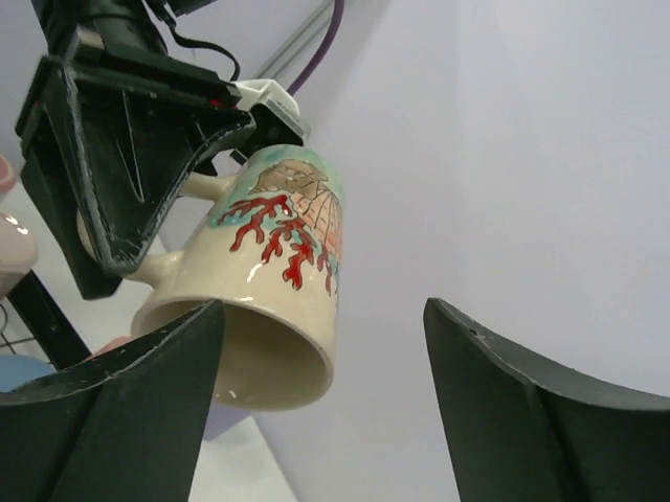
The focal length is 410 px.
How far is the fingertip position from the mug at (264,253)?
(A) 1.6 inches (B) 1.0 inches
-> (A) 1.6 inches
